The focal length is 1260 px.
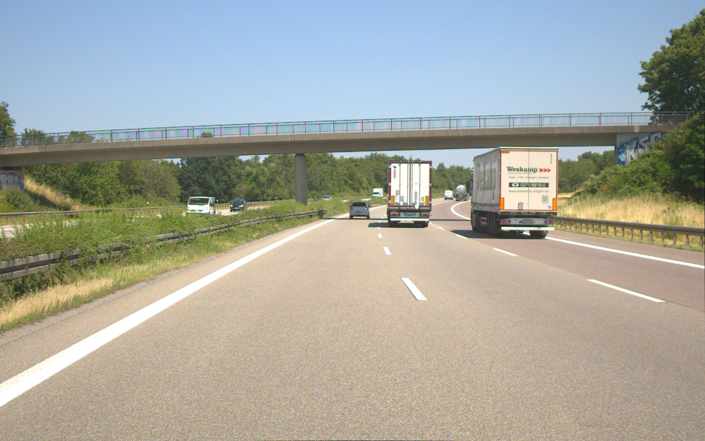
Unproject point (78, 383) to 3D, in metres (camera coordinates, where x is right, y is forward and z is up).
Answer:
(-2.26, 10.48, -1.38)

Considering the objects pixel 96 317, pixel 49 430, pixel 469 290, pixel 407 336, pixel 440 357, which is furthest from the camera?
pixel 469 290

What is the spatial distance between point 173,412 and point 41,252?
1175 cm

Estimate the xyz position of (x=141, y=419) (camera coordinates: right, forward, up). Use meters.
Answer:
(-1.44, 8.73, -1.40)

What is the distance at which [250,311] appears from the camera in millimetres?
17340

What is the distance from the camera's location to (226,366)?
11592 millimetres

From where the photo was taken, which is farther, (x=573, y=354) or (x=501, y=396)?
(x=573, y=354)

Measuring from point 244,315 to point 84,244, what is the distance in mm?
7381

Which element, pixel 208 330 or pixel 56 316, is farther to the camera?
pixel 56 316

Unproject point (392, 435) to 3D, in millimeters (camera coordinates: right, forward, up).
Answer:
(275, 8180, -1418)

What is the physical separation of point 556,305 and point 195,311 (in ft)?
17.8

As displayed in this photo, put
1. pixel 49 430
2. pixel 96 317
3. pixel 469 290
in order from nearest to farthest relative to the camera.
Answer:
pixel 49 430 → pixel 96 317 → pixel 469 290

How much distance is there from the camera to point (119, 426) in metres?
8.54

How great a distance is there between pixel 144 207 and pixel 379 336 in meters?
17.8

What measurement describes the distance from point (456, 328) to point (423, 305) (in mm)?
3358

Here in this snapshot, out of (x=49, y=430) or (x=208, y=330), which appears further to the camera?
(x=208, y=330)

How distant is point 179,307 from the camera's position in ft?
59.3

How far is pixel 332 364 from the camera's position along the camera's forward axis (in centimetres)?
1176

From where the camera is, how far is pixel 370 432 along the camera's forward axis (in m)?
8.31

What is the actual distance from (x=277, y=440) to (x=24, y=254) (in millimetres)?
12041

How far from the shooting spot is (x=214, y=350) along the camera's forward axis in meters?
12.8

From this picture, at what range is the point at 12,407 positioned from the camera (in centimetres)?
931

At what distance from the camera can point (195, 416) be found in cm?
898
